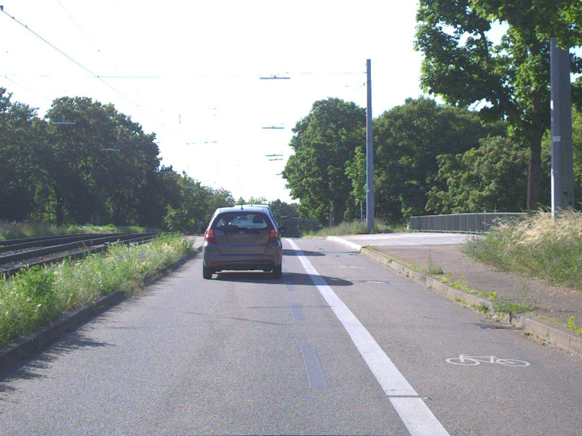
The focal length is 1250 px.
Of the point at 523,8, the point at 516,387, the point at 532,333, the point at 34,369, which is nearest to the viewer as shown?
the point at 516,387

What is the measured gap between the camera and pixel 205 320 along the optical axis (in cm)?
1634

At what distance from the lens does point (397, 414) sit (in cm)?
909

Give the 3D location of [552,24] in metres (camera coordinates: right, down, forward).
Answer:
(4.09, -3.01, 19.46)

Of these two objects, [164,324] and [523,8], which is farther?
[523,8]

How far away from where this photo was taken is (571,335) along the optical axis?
13.6 m

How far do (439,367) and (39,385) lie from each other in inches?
148

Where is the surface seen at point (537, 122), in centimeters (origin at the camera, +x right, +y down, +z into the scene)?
(587, -224, 2965)

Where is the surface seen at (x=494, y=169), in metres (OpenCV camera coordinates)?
(11.16, -2.66, 68.34)

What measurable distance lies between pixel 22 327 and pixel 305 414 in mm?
4160

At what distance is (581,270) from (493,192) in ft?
157

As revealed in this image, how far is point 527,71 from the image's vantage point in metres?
31.4

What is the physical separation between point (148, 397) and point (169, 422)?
3.79ft

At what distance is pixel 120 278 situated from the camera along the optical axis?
19.7 m

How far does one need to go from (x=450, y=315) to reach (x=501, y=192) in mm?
51666

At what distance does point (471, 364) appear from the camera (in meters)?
12.1

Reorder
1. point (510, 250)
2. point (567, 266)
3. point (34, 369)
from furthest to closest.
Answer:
point (510, 250), point (567, 266), point (34, 369)

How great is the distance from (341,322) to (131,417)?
7553 mm

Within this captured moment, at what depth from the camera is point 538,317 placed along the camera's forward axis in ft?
52.5

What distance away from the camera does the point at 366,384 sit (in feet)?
34.6

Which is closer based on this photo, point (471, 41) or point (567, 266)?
point (567, 266)

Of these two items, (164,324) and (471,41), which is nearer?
(164,324)

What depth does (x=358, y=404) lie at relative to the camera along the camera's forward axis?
31.2 feet
